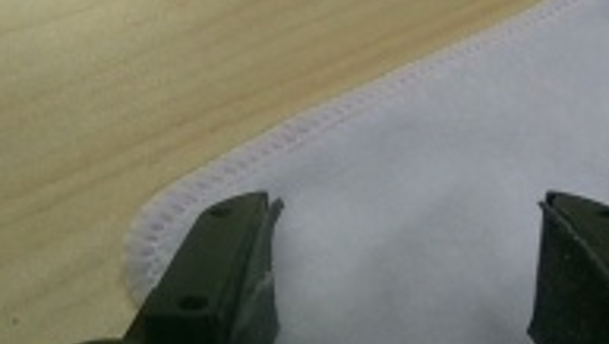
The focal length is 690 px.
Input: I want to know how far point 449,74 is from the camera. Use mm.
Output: 151 mm
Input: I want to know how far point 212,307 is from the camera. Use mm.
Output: 70 mm
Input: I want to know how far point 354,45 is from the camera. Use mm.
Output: 152 mm
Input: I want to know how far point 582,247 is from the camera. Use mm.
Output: 80 mm
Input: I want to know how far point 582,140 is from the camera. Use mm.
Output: 146 mm
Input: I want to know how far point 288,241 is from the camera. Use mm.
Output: 114 mm
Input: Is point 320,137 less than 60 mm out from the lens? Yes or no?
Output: no
